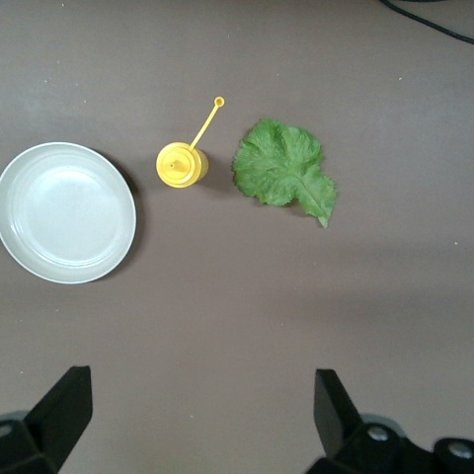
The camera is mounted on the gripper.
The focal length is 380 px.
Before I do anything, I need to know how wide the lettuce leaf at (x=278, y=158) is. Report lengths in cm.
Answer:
About 14.4 cm.
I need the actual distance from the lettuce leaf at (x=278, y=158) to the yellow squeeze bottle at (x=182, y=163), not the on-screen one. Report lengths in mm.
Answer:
That's roughly 181 mm.
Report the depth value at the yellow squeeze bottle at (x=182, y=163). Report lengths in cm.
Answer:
Approximately 39.0 cm.
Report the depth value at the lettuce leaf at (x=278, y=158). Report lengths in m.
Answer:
Looks like 0.525 m.
